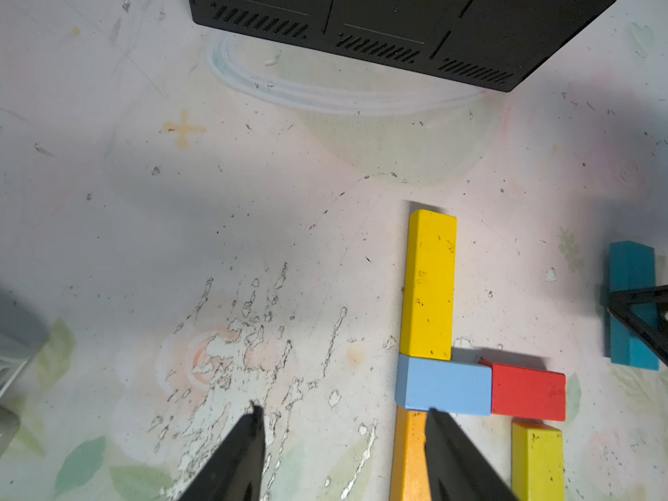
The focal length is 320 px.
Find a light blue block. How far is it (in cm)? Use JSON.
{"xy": [450, 387], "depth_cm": 20.0}
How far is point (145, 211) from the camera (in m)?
0.186
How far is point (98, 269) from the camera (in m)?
0.175
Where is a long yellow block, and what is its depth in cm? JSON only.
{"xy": [409, 460], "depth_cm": 18.7}
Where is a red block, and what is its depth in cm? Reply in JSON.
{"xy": [529, 392], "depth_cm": 21.3}
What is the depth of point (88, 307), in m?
0.171
